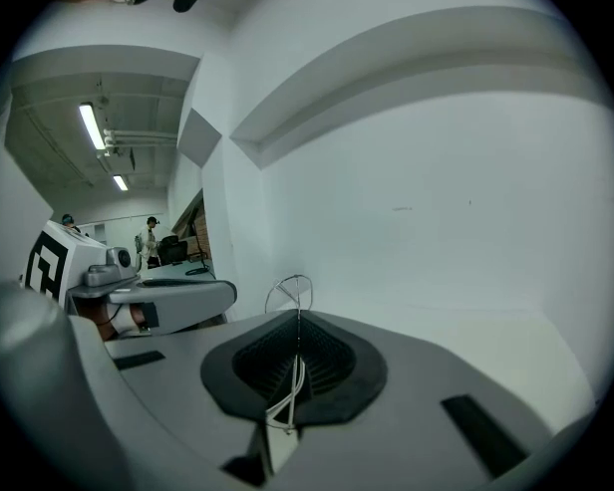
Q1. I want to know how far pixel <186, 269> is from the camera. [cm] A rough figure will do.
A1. Pixel <186, 269> sits about 118 cm away.

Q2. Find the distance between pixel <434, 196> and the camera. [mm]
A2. Somewhere near 291 mm.

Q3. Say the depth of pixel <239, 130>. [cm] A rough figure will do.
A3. The camera is 51 cm from pixel <239, 130>.

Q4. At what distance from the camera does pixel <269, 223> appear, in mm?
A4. Roughly 696 mm.

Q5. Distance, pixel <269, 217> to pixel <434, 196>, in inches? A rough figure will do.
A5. That's roughly 25 in.

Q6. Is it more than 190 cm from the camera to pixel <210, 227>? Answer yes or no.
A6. No.

